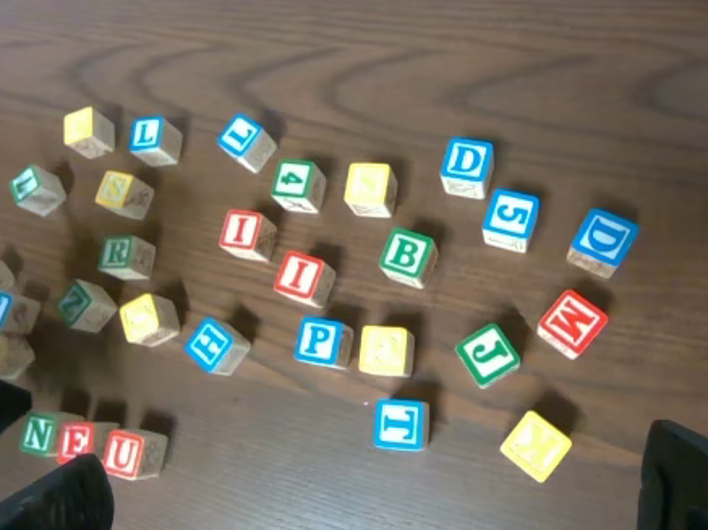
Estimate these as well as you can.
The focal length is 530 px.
| depth of the yellow cube at column 537, row 446 (cm) | 30.6 |
| the block at column 601, row 242 depth estimate (cm) | 32.1 |
| the yellow cube at column 537, row 446 grip opening (cm) | 3.1 |
| d(the yellow cube at column 537, row 446, the block at column 601, row 242) (cm) | 13.0 |
